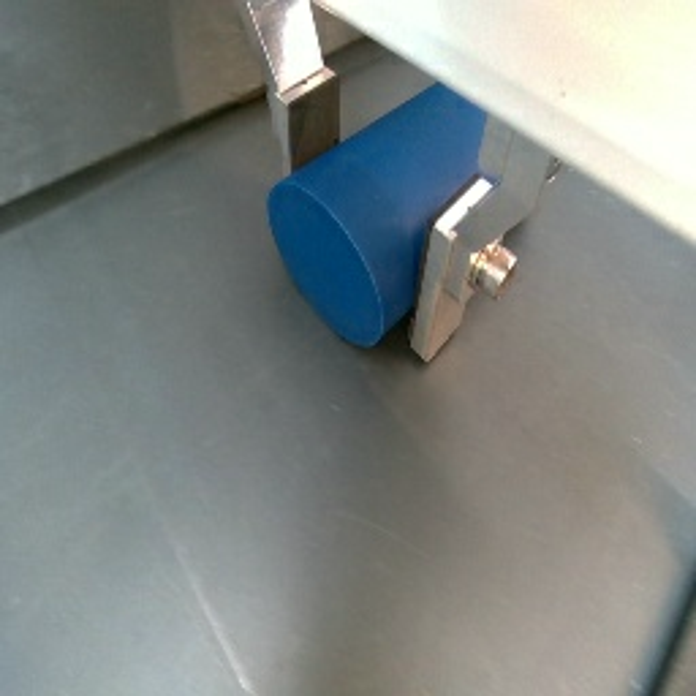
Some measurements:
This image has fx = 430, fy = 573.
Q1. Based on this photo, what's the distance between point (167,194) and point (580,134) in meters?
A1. It's about 0.150 m.

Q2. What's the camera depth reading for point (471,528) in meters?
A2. About 0.113 m from the camera.

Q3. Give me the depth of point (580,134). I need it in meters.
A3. Roughly 0.063 m.

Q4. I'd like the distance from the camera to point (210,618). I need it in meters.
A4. Looks like 0.100 m.

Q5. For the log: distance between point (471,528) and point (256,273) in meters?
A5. About 0.094 m apart.

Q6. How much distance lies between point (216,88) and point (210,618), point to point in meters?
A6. They're about 0.159 m apart.

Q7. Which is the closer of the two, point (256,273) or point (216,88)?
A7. Should be point (256,273).

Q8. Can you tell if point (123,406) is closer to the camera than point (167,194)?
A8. yes

